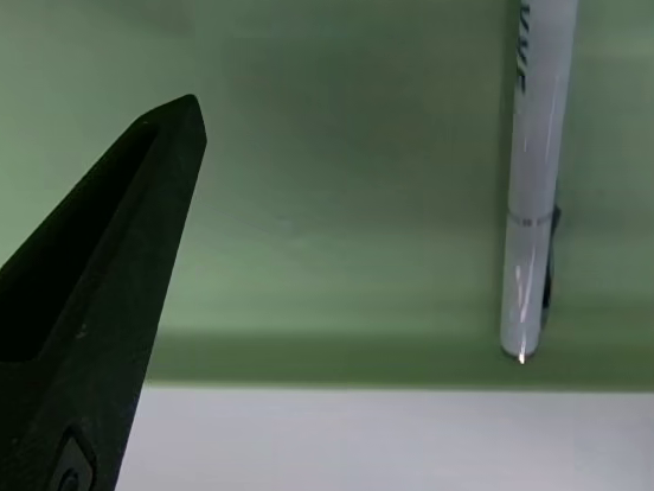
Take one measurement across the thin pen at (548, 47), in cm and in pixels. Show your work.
Physical size ~ 1.0 cm
Endpoints: (516, 45), (573, 50)
Size in pixels = sqrt((573 - 516)**2 + (50 - 45)**2) = 57 px
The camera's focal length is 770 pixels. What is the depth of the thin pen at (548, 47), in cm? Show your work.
Depth = focal length * physical size / size in pixels = 770 * 1.0 / 57 = 13.5 cm
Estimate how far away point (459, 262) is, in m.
0.174
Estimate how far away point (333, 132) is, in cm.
15.0
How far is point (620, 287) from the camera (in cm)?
17.9
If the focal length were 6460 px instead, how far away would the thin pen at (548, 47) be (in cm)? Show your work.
Depth = focal length * physical size / size in pixels = 6460 * 1.0 / 57 = 113.3 cm
